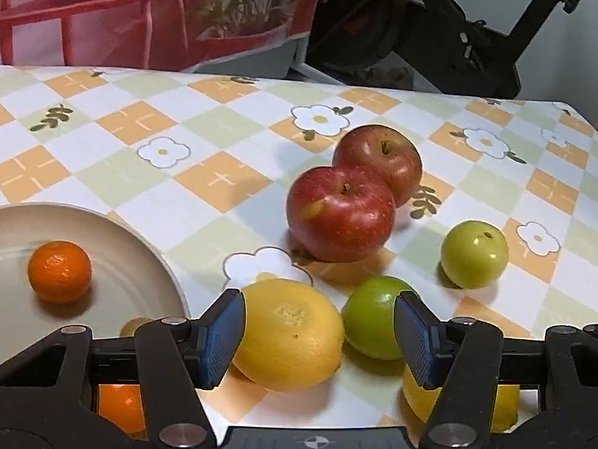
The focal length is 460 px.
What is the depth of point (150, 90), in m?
0.426
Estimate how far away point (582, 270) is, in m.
0.337
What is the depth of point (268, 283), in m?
0.217
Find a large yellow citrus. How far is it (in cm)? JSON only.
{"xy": [290, 349], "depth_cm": 19.4}
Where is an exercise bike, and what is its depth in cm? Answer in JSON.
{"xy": [365, 13], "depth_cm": 133.4}
